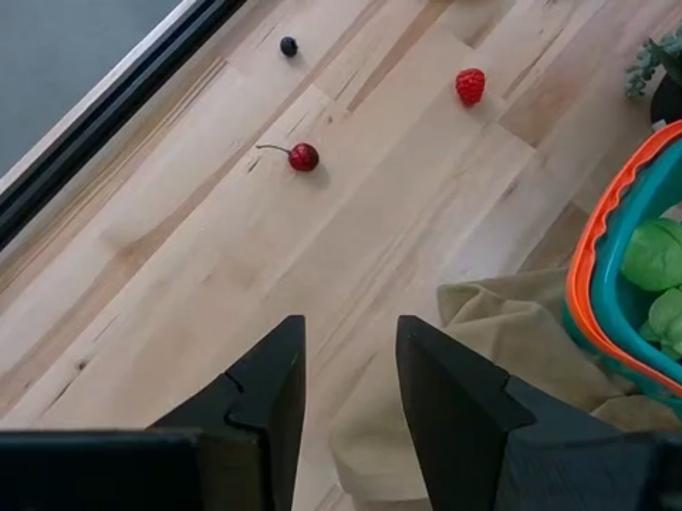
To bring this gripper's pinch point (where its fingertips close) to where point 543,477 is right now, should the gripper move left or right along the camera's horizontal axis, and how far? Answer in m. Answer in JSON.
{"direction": "right", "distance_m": 0.018}

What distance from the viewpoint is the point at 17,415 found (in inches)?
12.34

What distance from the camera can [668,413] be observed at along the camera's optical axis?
0.318 m

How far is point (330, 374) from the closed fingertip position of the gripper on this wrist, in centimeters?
23.0

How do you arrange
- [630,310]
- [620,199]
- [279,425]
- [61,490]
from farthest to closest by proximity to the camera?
1. [630,310]
2. [620,199]
3. [279,425]
4. [61,490]

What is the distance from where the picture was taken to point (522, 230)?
36.1 cm

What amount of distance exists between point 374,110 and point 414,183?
0.071 m

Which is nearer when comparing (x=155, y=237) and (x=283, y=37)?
(x=155, y=237)

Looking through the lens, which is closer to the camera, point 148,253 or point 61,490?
point 61,490

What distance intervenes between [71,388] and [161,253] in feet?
0.380

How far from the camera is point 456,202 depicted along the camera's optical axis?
364 mm

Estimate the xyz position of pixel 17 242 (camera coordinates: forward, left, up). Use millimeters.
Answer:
(341, 250, 11)

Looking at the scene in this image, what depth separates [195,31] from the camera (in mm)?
374

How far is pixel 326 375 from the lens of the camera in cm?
33.0

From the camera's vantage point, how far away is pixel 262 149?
366mm

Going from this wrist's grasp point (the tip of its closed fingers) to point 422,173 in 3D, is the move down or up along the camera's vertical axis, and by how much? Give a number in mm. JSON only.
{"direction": "up", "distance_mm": 84}

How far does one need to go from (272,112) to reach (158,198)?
0.114 metres

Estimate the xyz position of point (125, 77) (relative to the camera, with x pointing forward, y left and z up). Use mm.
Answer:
(358, 172, 142)

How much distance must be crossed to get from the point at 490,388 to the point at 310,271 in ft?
0.916

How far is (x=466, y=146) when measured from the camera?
14.76 inches

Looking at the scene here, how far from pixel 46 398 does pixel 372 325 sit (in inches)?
9.52

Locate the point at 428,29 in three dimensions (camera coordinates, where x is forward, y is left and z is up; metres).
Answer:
(0.398, -0.074, 0.194)

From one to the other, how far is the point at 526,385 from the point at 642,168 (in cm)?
27.3

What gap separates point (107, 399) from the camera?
0.319 metres

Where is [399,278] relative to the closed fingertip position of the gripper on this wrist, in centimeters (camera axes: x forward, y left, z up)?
(23.9, -3.9, 0.2)

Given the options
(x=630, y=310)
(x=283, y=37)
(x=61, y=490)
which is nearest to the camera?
(x=61, y=490)
